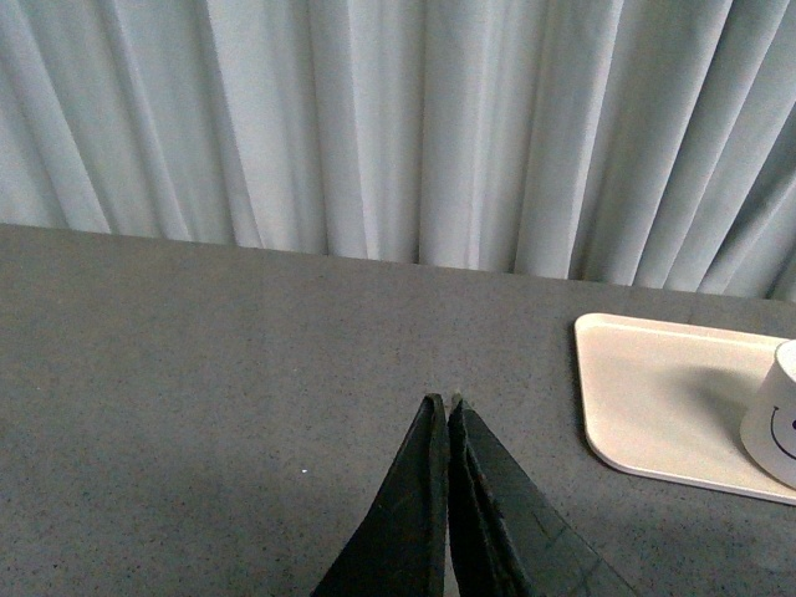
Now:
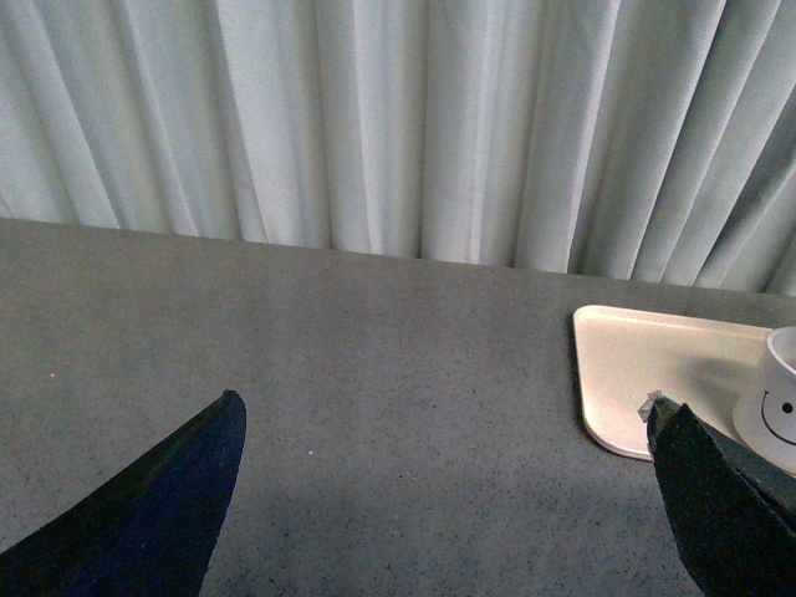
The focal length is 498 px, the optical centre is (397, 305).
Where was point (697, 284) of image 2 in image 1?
[700, 290]
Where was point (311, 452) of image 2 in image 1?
[304, 470]
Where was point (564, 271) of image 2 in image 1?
[564, 277]
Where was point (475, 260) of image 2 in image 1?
[474, 265]
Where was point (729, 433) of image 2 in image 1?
[736, 448]
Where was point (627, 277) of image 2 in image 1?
[629, 283]
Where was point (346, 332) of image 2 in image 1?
[341, 342]
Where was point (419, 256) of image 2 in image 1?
[417, 262]
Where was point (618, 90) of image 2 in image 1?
[621, 92]
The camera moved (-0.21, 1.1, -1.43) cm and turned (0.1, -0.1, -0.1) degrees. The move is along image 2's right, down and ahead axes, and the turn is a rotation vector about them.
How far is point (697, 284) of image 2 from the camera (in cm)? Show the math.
In image 1: (700, 290)
Lens distortion: small
With the camera's turn undone = (700, 290) rotated by (-0.1, 0.1, 0.1) degrees = (701, 291)
Disparity in y = 291 − 284 = 7 px, too small to triangulate
Depth by eye ≈ 66.5 cm
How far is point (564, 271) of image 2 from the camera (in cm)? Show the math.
In image 1: (564, 277)
Lens distortion: small
With the camera's turn undone = (564, 277) rotated by (-0.1, 0.1, 0.1) degrees = (565, 278)
Disparity in y = 278 − 271 = 7 px, too small to triangulate
Depth by eye ≈ 69.7 cm
